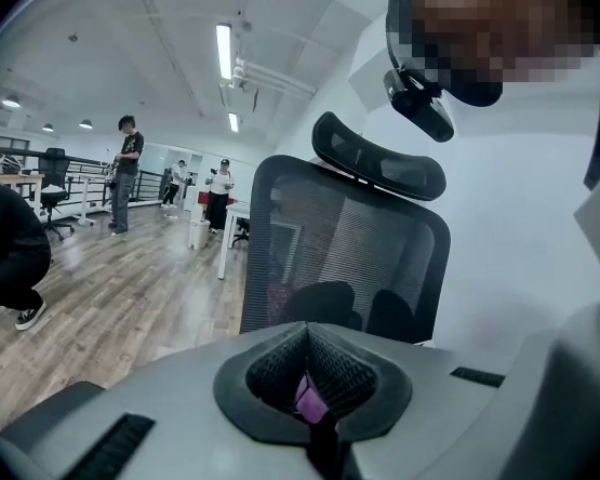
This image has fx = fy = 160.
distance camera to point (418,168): 34.4 centimeters.
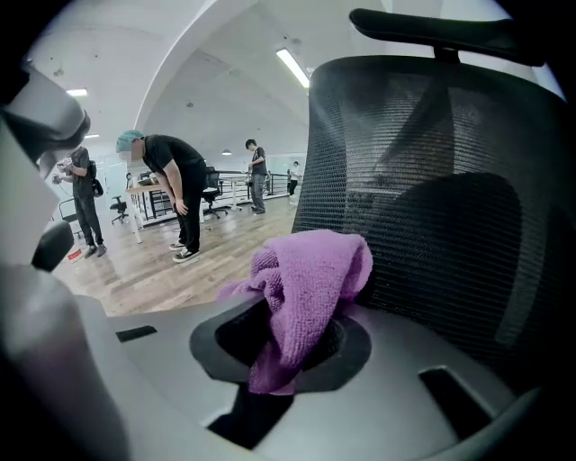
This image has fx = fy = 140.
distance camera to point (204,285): 93.8 centimeters.
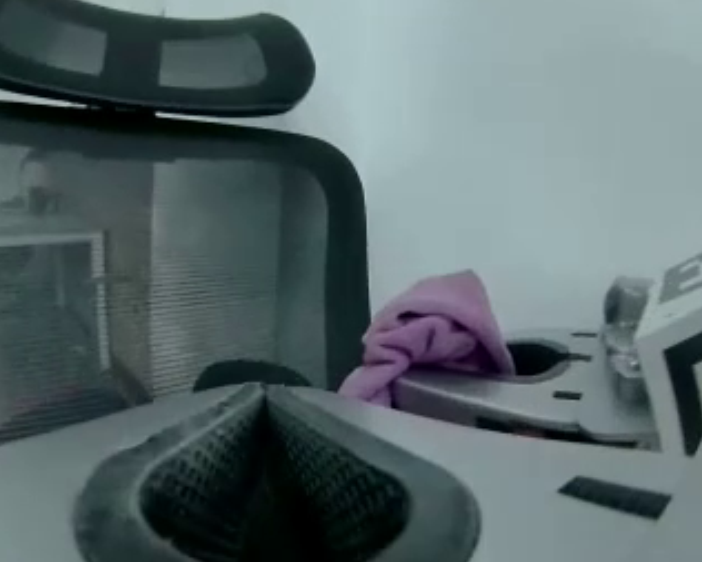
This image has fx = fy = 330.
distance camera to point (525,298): 46.8 centimeters.
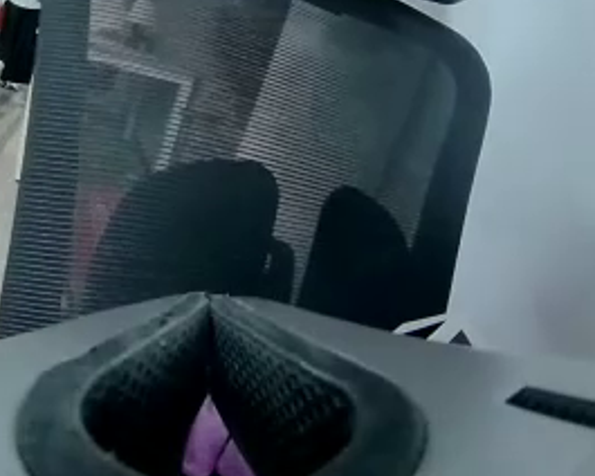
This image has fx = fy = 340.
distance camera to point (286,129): 28.6 centimeters.
